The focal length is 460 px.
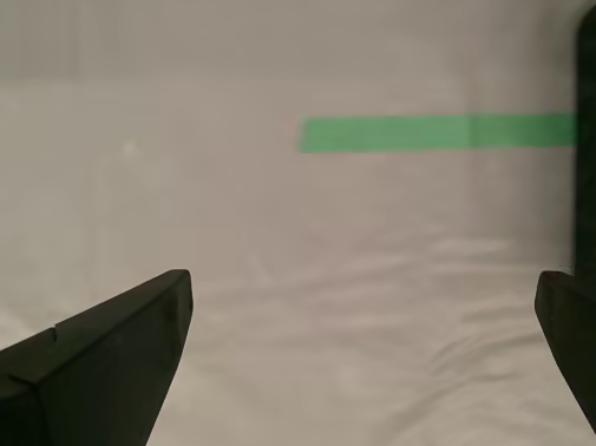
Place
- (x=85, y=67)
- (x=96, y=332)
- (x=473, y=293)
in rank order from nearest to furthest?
(x=96, y=332) < (x=85, y=67) < (x=473, y=293)

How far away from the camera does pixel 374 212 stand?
0.251m

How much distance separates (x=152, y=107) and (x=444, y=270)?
0.590 feet

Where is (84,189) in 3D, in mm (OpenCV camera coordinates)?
(-110, -17, 243)

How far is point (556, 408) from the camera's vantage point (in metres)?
0.267

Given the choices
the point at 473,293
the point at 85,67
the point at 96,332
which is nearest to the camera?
the point at 96,332

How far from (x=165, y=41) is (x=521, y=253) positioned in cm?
22.5

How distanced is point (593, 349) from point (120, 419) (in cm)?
8.6

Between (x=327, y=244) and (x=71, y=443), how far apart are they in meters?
0.192

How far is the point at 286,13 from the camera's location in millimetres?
239

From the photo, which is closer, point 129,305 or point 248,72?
point 129,305

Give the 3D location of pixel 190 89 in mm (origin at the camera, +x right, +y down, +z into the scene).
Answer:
(-55, -70, 241)

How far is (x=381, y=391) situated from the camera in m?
0.261

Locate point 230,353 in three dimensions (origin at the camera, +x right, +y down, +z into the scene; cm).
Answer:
(-3.6, 7.1, 25.5)

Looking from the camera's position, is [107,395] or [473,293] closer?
[107,395]

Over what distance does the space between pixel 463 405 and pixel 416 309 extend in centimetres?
6.5

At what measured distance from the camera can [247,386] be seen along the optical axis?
0.844ft

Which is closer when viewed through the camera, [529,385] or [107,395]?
[107,395]

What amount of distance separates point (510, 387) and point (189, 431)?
18.5 cm

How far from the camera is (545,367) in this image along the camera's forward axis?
0.265 metres

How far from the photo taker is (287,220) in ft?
0.819

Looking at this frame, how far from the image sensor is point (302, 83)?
24.3 cm

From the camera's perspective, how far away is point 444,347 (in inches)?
10.25
